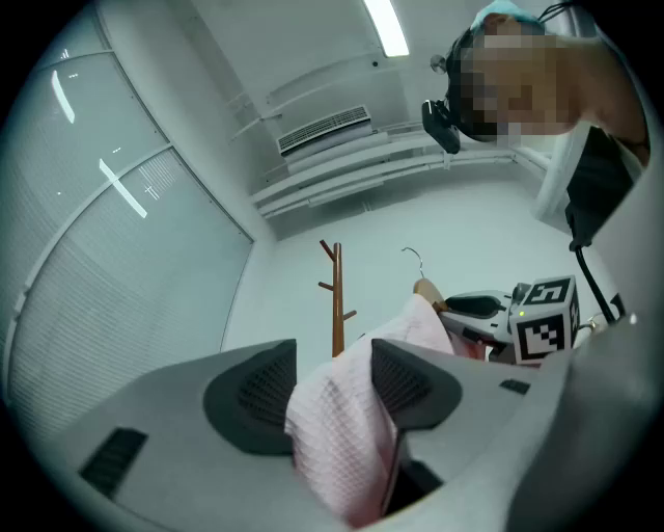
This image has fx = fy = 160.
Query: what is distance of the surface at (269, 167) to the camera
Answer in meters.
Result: about 1.483 meters
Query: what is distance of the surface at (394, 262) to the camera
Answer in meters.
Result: about 0.985 meters
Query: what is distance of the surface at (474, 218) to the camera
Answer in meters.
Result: about 0.932 meters
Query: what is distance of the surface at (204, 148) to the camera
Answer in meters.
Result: about 0.791 meters
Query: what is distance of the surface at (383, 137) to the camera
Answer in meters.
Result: about 0.980 meters
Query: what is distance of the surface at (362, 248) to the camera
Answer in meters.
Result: about 1.133 meters
